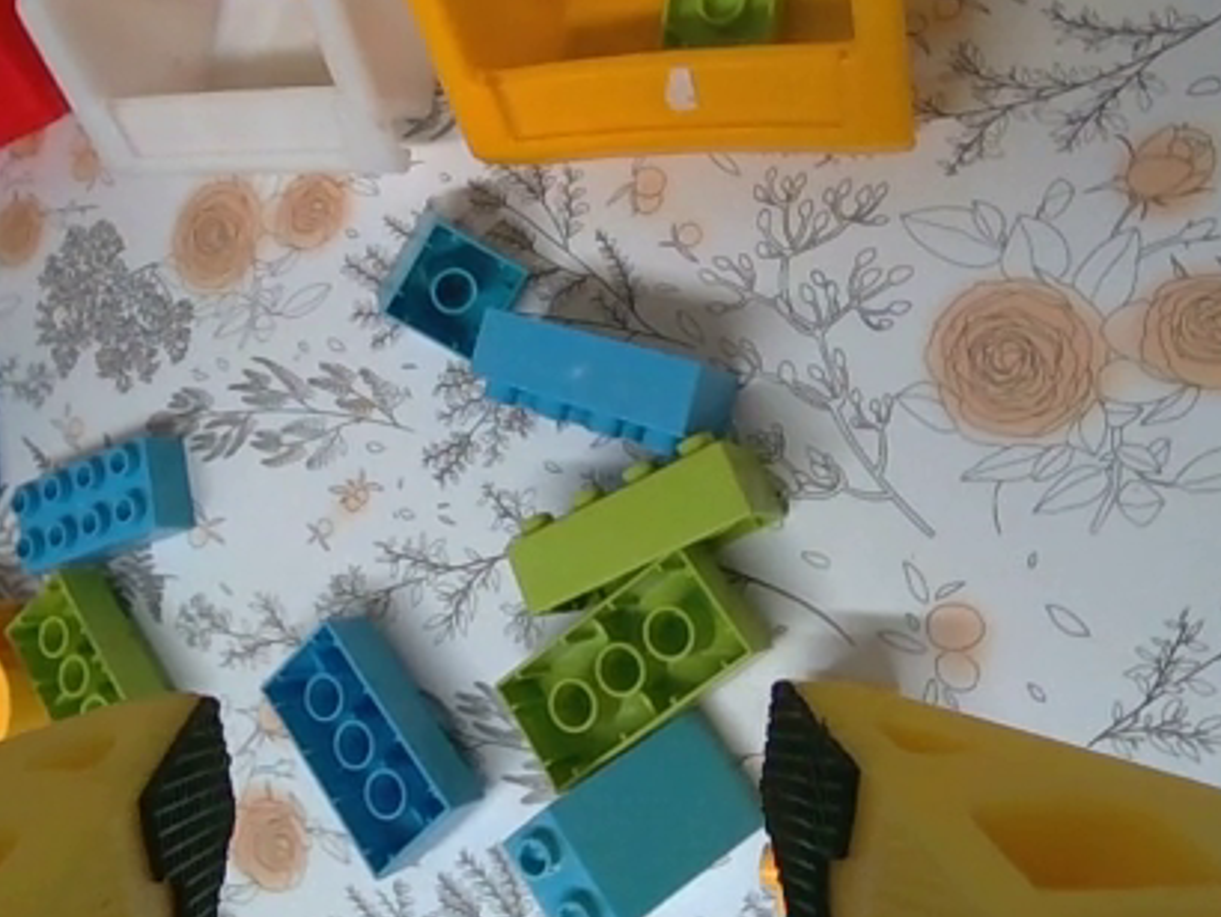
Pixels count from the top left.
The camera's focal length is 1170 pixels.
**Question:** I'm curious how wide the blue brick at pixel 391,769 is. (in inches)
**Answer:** 1.5 in

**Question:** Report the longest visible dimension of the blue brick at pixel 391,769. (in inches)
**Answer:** 2.6 in

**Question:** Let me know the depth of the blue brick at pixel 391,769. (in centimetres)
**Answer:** 31.5 cm

